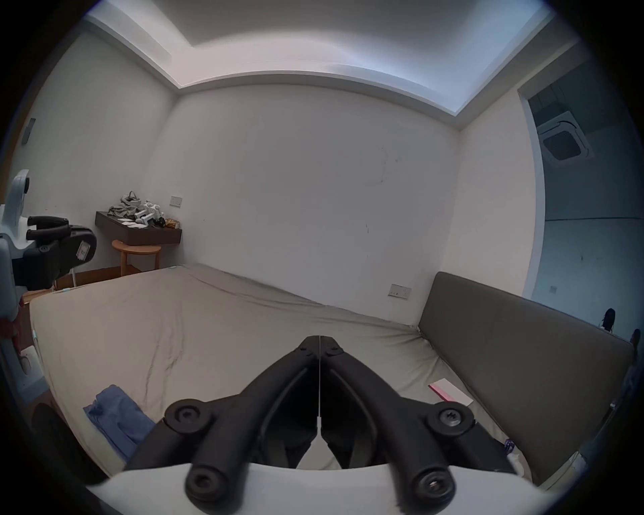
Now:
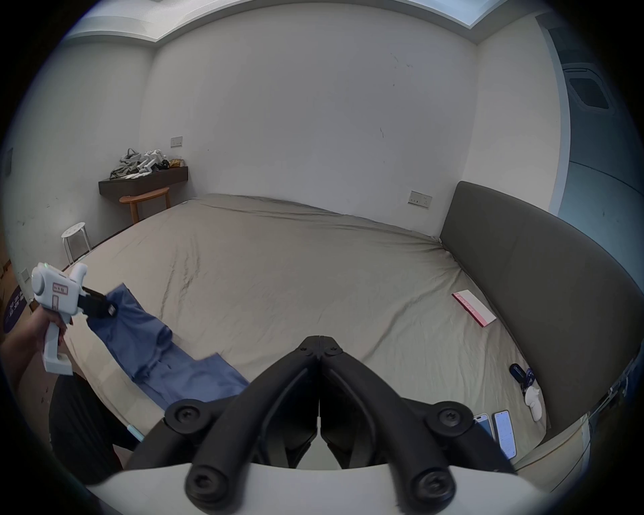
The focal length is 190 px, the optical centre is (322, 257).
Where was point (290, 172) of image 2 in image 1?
[278, 259]
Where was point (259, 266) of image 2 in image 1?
[242, 358]
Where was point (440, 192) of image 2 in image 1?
[419, 283]
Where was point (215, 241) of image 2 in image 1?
[200, 322]
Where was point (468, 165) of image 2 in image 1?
[446, 255]
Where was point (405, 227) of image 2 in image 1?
[384, 318]
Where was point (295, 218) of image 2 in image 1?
[279, 307]
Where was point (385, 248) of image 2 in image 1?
[364, 342]
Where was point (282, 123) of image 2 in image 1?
[276, 209]
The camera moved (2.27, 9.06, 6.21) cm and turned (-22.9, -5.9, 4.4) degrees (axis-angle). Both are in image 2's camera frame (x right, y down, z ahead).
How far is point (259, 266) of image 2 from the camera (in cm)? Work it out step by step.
In image 1: (242, 358)
Lens distortion: too large to triangulate
Depth by eye ≈ 66.7 cm
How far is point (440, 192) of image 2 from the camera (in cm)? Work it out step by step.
In image 1: (419, 283)
Lens distortion: too large to triangulate
Depth by eye ≈ 119.3 cm
